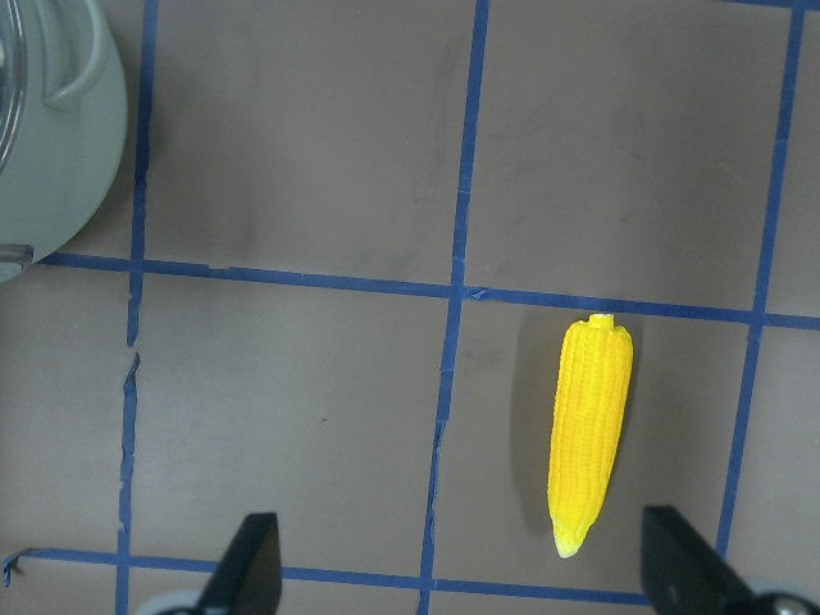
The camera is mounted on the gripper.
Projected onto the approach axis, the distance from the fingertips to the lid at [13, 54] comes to 6.4 inches.
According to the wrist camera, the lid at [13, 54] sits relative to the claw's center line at 6.9 inches up.
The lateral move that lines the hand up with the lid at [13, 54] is 8.7 inches left.
